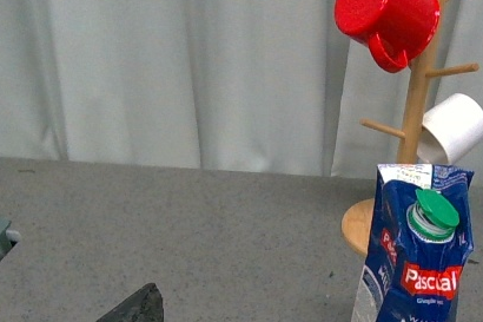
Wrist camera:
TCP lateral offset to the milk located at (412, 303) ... Right: 5.3cm.
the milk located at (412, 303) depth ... 29.2cm.
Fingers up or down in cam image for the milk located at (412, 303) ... Down.
